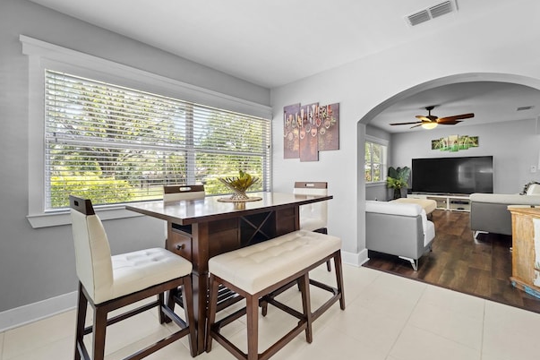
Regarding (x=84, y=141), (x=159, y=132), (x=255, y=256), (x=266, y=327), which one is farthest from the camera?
(x=159, y=132)

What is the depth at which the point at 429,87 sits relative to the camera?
2741 mm

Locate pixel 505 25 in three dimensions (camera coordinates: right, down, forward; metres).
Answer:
(2.08, -1.37, 2.19)

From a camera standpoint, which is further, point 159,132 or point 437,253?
point 437,253

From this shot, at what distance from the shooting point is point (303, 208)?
9.87ft

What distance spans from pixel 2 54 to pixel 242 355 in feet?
9.11

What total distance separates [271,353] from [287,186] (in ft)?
8.93

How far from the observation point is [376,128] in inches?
292

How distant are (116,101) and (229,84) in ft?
5.04

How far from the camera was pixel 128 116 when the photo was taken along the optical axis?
8.34ft

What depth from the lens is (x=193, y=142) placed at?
3.09 metres

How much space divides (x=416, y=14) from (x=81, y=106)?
318 centimetres

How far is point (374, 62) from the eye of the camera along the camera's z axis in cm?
296

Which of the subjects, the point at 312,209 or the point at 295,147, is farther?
the point at 295,147

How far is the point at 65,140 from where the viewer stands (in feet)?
7.04

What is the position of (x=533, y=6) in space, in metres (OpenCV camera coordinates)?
(2.21, -1.45, 2.07)

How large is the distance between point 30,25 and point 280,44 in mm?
2223

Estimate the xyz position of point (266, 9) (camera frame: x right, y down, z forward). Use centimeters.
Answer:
(-3, -149, 215)

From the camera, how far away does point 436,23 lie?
2401mm

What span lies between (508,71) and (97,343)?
3.61 meters

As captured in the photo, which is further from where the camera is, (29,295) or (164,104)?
(164,104)

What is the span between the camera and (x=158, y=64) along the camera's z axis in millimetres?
2755

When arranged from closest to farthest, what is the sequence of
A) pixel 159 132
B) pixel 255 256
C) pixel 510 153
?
pixel 255 256
pixel 159 132
pixel 510 153
